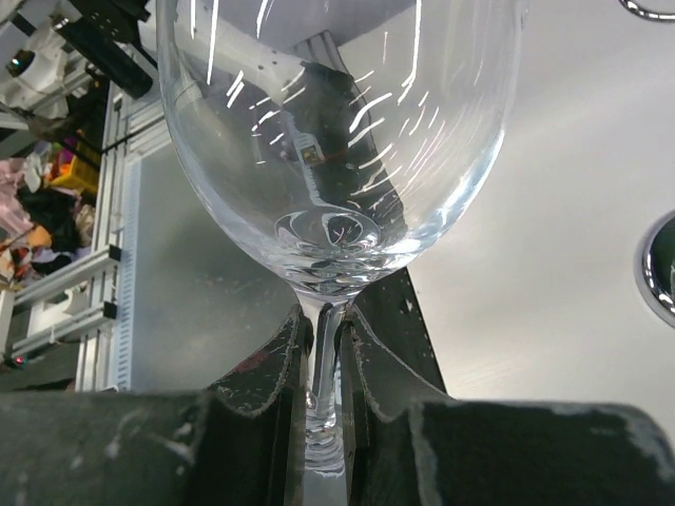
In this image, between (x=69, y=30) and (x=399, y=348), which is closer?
(x=399, y=348)

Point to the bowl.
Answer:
(338, 137)

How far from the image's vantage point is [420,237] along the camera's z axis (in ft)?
0.373

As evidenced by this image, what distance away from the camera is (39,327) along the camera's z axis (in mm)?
792

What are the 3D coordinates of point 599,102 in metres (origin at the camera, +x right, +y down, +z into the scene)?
(0.327, -0.192, 0.510)

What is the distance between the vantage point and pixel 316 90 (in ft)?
0.283

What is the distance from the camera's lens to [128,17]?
454 mm

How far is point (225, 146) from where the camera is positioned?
9.4 centimetres

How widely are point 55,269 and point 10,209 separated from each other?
41.7cm

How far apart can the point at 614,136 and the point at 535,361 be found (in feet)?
0.938

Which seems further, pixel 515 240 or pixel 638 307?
pixel 515 240

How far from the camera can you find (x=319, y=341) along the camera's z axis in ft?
0.403

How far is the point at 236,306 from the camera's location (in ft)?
2.024

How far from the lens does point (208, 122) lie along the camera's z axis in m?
0.093

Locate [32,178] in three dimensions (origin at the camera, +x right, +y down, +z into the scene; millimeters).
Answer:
(-1638, -418, 2190)

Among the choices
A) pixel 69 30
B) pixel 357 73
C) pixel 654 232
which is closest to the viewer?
pixel 357 73

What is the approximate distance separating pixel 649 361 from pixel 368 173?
1.404ft

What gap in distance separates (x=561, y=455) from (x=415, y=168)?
8.0 centimetres
